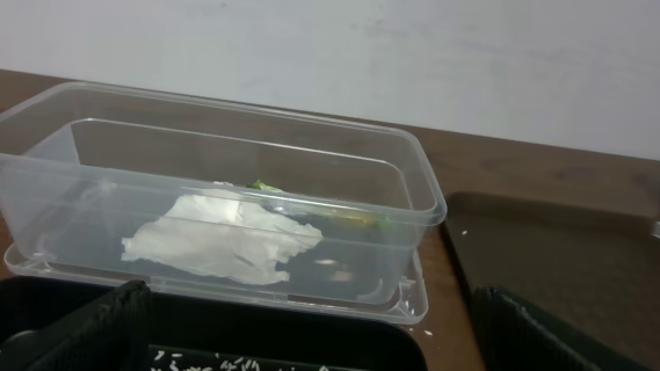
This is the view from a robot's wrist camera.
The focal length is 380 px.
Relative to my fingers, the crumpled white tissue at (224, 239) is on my left.
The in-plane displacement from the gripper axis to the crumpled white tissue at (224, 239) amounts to 6.2 centimetres to the left and 8.9 centimetres down.
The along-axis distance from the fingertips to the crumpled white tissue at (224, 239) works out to 14.6 centimetres.
